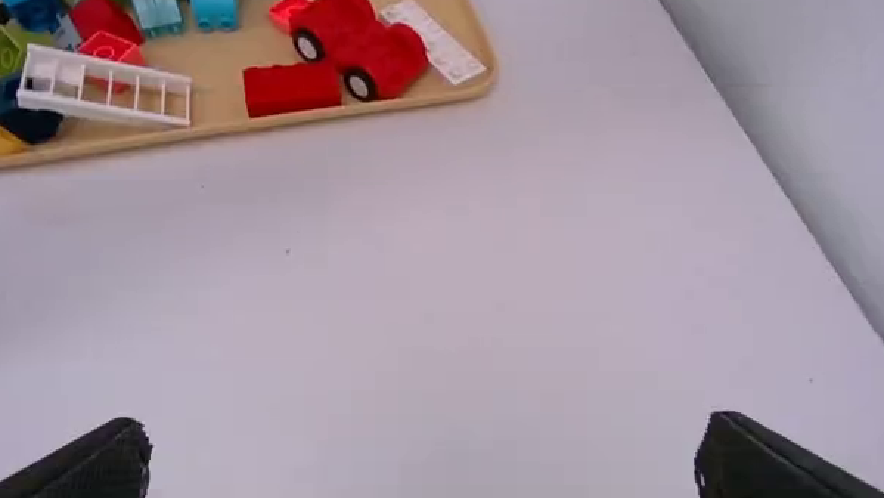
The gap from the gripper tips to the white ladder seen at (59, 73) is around 376 mm.
